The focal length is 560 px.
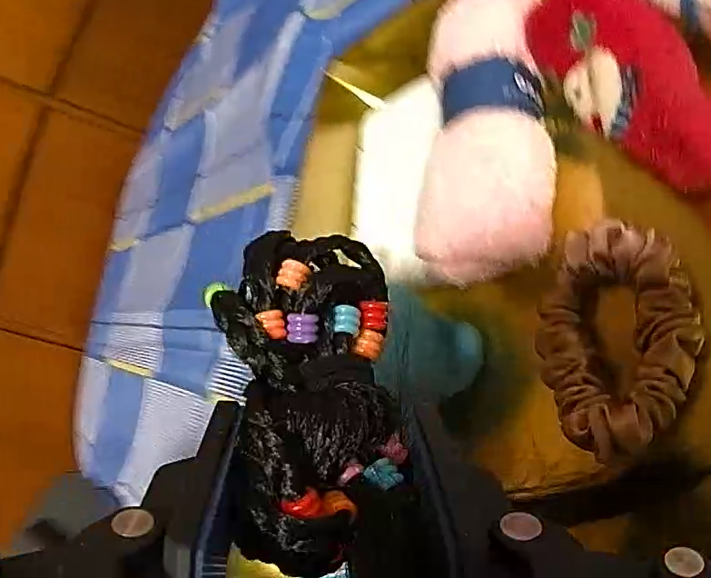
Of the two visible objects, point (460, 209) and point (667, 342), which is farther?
point (460, 209)

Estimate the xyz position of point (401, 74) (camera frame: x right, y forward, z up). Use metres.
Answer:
(0.024, 0.263, 0.106)

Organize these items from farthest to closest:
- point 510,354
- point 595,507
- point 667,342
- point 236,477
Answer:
point 510,354
point 595,507
point 667,342
point 236,477

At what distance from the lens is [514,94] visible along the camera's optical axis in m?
0.179

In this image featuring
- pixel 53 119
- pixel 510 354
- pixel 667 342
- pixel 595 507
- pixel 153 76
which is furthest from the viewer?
pixel 153 76

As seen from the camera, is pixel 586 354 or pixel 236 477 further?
pixel 586 354

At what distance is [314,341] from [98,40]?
3.295ft

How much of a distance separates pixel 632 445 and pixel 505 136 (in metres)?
0.103

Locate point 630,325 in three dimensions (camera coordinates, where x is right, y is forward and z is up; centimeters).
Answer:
(8.6, 15.9, -1.2)

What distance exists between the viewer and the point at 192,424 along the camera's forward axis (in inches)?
15.50

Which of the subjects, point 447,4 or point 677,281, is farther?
point 447,4

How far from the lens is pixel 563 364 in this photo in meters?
0.157

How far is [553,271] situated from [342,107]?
14.6cm

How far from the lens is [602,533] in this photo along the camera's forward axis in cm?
14.9

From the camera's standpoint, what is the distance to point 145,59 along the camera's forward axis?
94.5 cm

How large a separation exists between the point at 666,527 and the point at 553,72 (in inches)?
5.99

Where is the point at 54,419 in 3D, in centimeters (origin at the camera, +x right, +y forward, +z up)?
(-47.0, 77.5, -21.0)

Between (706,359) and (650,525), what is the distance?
0.167 ft

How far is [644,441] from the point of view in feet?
0.425

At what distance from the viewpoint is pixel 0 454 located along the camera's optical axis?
2.323 feet

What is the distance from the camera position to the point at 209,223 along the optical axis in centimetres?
47.6

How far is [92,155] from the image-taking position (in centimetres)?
86.4

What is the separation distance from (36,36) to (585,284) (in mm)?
1002
